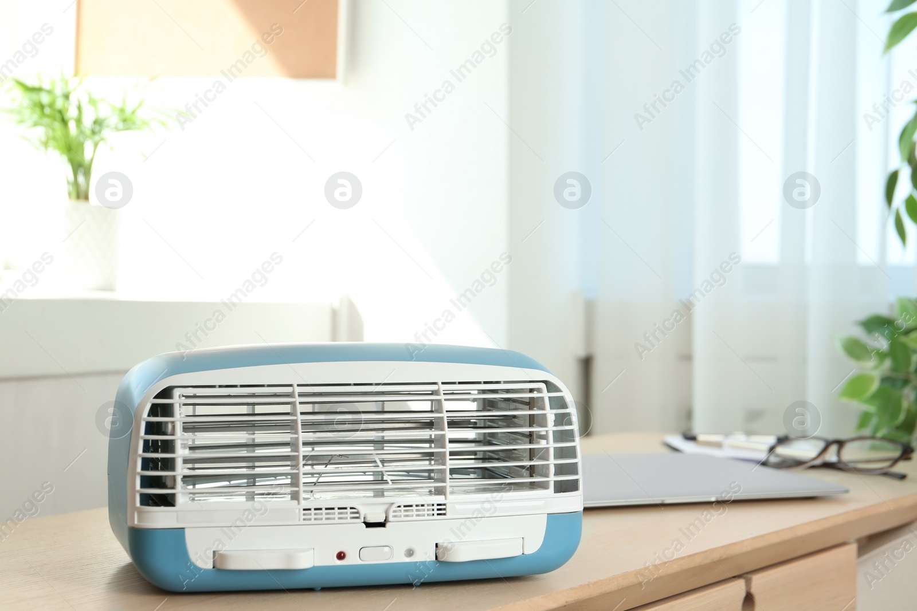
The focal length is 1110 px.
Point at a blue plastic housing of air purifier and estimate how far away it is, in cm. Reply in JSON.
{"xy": [171, 544], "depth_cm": 64.9}
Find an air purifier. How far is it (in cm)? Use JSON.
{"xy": [343, 467], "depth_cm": 67.9}
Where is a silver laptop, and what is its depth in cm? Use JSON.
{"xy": [689, 480], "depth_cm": 94.3}
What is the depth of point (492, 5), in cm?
133.5
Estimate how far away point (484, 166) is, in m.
1.341
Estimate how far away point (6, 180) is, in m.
1.314
